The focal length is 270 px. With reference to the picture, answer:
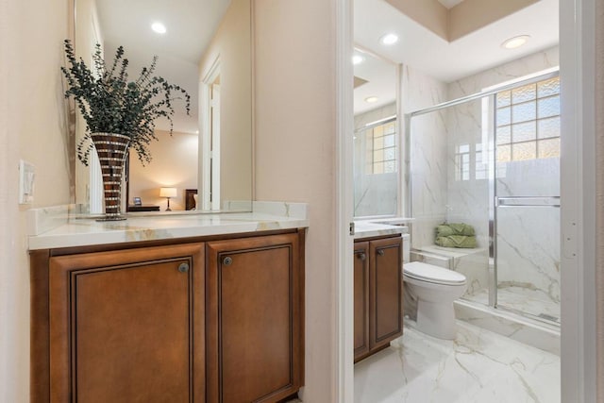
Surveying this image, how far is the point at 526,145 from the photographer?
109 inches

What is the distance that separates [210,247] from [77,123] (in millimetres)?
923

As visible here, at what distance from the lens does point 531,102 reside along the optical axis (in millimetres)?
2717

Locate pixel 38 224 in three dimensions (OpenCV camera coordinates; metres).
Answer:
(-0.77, 0.07, 0.79)

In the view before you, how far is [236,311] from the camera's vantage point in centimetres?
118

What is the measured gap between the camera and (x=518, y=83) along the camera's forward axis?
2338mm

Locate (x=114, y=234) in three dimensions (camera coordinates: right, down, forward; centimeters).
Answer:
(-62, 11, 91)

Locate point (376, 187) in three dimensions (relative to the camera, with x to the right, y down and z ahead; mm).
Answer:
(797, -152, 2934)

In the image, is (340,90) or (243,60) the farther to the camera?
(243,60)

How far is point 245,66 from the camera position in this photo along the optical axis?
1.83 m

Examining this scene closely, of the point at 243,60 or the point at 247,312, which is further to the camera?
the point at 243,60

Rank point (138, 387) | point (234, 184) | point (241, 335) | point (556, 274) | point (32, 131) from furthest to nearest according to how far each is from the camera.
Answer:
1. point (556, 274)
2. point (234, 184)
3. point (241, 335)
4. point (138, 387)
5. point (32, 131)

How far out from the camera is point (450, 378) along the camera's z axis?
161cm

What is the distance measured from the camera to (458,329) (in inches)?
89.6

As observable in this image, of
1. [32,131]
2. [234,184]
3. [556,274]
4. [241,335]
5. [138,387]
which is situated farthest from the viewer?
[556,274]

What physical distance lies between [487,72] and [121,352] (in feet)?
12.8

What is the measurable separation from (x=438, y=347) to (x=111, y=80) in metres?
2.55

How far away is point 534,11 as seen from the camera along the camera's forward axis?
2043 mm

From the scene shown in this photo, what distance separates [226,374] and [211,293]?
0.36 m

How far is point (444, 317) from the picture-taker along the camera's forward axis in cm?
208

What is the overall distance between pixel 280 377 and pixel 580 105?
1.45 metres

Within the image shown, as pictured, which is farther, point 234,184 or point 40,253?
point 234,184

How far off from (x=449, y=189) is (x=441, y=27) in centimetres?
168
